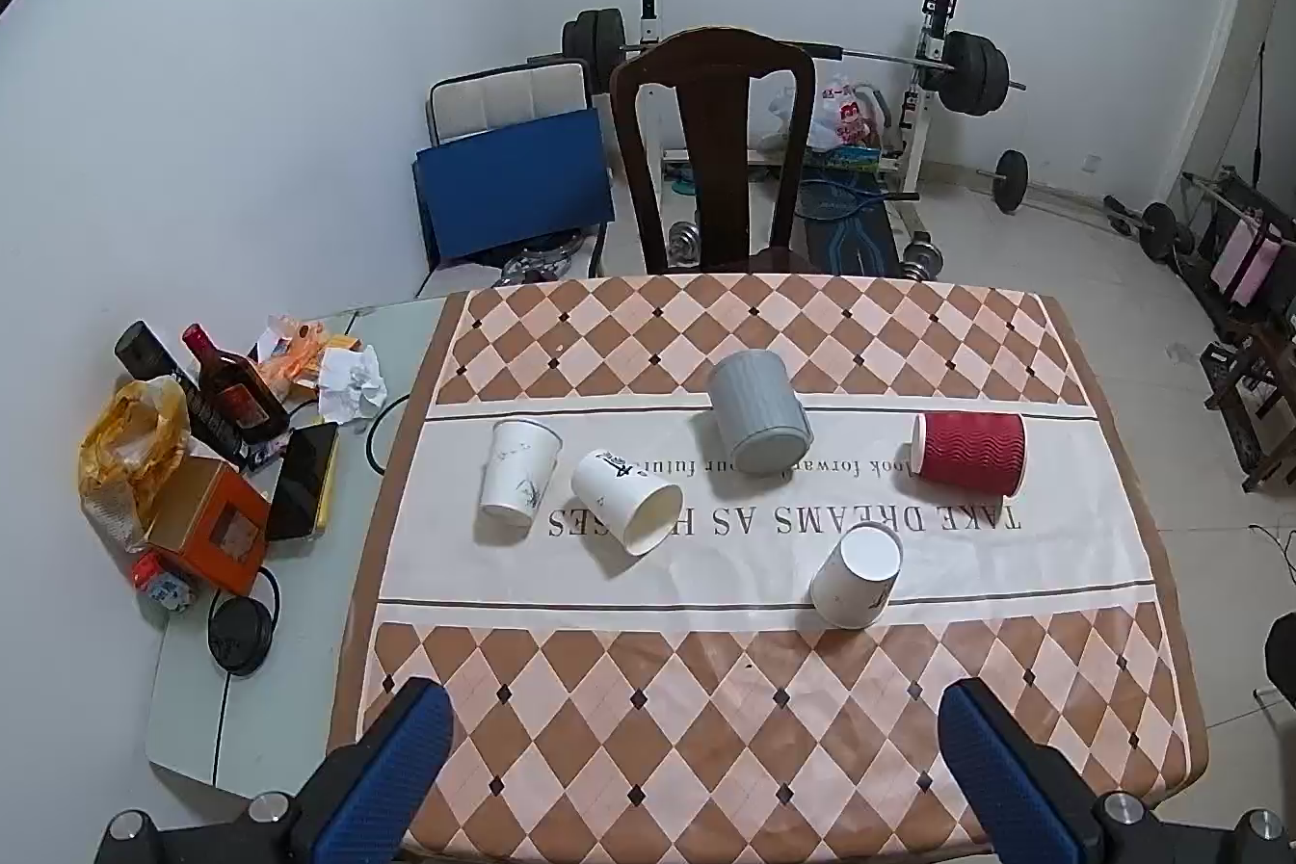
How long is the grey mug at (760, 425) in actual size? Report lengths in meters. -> 0.124 m
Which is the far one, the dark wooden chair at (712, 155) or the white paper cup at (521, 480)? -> the dark wooden chair
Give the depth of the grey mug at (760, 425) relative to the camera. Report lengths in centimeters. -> 52.8 cm
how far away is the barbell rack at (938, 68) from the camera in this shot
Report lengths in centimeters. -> 151.3 cm
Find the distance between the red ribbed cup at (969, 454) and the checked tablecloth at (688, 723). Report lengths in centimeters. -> 35.4 cm
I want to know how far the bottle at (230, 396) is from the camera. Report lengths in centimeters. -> 56.3 cm
